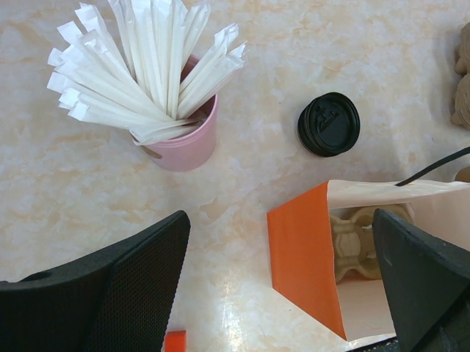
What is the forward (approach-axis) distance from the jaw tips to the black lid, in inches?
around 11.5 inches

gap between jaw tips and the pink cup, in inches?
around 10.0 inches

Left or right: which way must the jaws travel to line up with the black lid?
right

